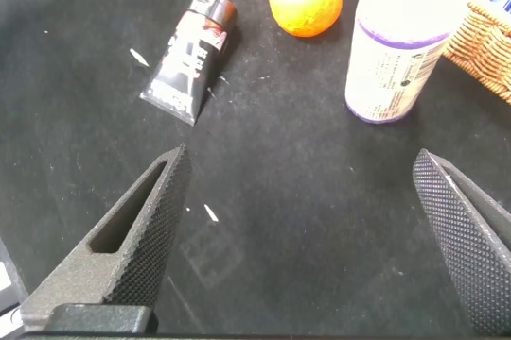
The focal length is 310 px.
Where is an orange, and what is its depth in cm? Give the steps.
Pixel: (305, 17)
Edges: (274, 18), (337, 18)
Size in the image = 337 - 274 = 63 px
Real size ≈ 6.2 cm
Distance = focal length × real size / size in the image = 310 × 6.2 / 63 = 30.5 cm
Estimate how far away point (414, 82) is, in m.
0.223
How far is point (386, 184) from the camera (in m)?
0.269
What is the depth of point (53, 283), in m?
0.070
